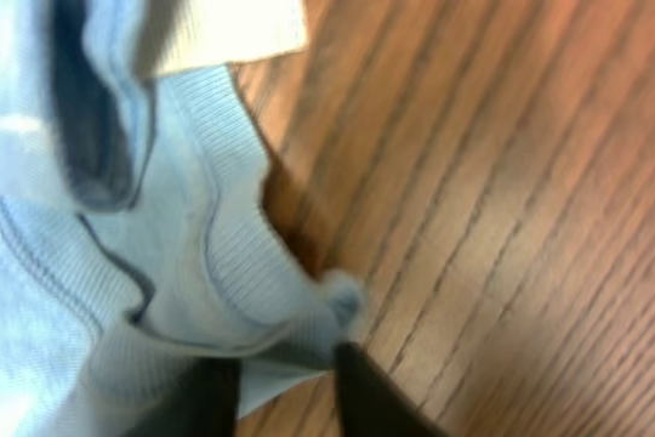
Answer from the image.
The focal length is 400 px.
(1) lateral offset of the cloth at pixel (100, 267) from the gripper fingers? Give it in cm. No need to be exact. Just the number. Use signs: + is right.
Solution: -5
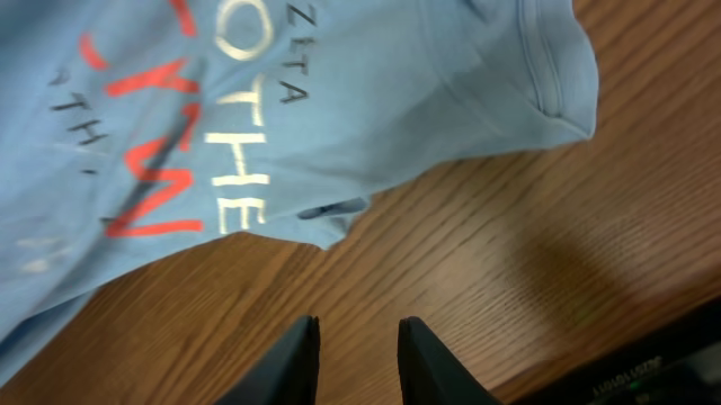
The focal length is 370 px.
(2) lateral offset of the blue cloth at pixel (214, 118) from the gripper fingers? Give it in cm. No need to be exact. Just the number. Use signs: + is right.
Solution: -8
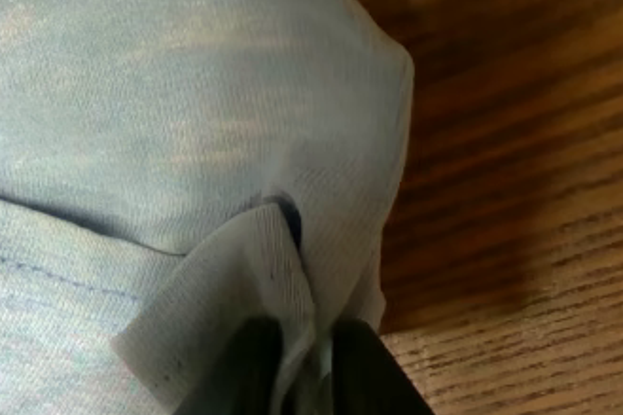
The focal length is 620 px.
(3) lateral offset of the cloth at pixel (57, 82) from the gripper fingers? Give it in cm. No need to be exact. Just the number. Positive means right.
Solution: -4
